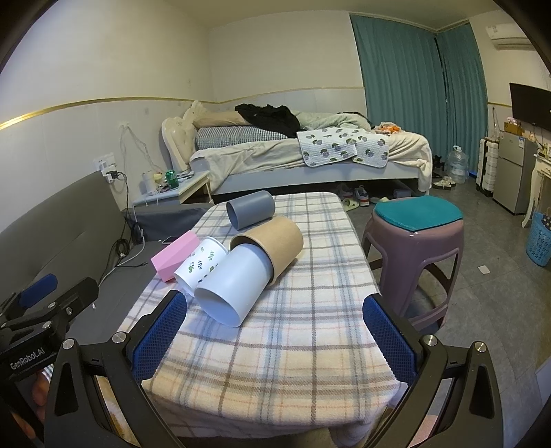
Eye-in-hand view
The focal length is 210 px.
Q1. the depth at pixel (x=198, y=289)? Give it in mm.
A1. ~240 millimeters.

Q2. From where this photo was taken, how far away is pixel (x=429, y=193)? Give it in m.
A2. ~1.69 meters.

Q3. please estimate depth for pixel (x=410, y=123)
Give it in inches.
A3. ~95 inches.

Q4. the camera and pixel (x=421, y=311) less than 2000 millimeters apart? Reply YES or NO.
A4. YES.

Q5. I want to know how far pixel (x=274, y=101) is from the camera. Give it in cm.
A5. ~253 centimeters.

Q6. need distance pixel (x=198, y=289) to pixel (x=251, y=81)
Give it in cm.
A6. ~307 centimeters.

